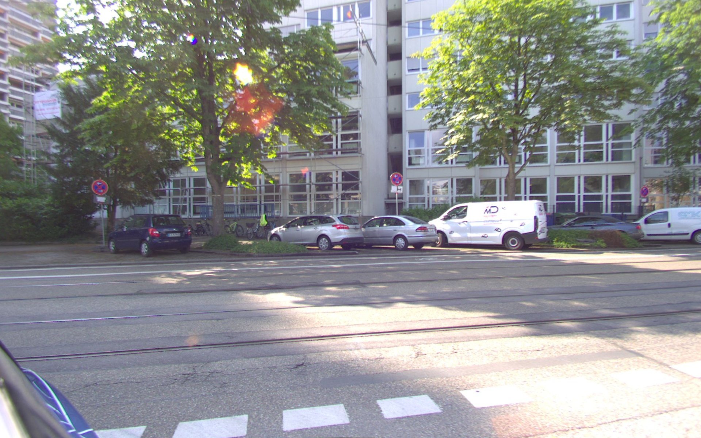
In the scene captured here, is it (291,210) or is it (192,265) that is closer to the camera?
(192,265)

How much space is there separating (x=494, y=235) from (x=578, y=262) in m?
5.40

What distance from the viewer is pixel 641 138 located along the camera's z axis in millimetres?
25828

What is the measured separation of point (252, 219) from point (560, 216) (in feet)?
58.9

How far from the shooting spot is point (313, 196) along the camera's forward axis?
2343 centimetres

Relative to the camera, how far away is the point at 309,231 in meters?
14.4

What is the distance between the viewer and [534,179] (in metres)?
27.8

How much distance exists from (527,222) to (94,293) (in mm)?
13669

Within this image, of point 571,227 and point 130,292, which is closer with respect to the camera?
point 130,292

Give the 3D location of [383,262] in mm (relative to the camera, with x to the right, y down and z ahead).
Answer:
(1132, 1275, 10607)

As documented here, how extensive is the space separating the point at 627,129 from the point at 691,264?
75.7 ft

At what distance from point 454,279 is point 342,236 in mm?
6486

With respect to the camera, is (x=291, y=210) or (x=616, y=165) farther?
(x=616, y=165)

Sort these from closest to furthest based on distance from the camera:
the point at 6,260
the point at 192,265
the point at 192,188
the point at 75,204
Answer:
the point at 192,265
the point at 6,260
the point at 75,204
the point at 192,188

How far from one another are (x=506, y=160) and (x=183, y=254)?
24.4 metres

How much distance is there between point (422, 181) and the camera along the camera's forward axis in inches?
1326

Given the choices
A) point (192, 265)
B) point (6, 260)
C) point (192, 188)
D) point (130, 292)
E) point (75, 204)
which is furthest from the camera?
point (192, 188)

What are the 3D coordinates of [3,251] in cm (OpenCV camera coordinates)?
(-1584, 151, 1691)

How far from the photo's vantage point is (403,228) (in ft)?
47.5

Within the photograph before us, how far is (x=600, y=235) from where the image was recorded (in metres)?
15.0

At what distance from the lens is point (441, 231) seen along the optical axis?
46.7 feet

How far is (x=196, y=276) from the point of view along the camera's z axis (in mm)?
9281

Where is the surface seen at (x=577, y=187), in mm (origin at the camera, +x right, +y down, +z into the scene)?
(17209, -2179, 26993)
